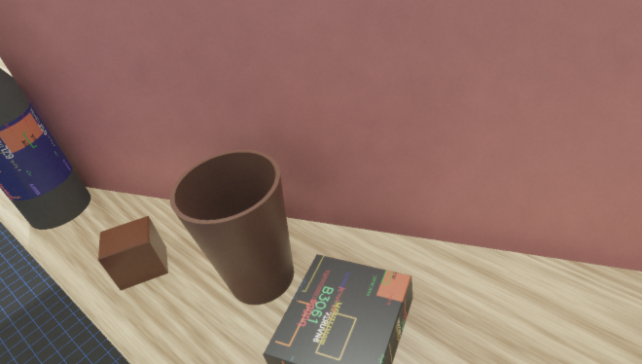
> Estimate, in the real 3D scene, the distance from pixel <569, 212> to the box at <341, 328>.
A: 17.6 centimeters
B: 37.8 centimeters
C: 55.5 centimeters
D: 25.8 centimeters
A
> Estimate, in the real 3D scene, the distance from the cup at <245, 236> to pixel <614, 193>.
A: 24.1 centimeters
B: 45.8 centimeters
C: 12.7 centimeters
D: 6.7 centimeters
A
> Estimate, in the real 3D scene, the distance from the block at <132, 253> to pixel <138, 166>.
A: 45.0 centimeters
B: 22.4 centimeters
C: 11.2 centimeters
C
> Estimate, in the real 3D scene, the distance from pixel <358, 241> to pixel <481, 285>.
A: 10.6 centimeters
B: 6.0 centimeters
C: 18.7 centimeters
A
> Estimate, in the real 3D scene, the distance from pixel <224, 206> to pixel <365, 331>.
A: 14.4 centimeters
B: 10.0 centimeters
A
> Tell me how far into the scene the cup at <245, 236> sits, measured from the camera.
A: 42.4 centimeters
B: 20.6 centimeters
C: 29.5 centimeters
C
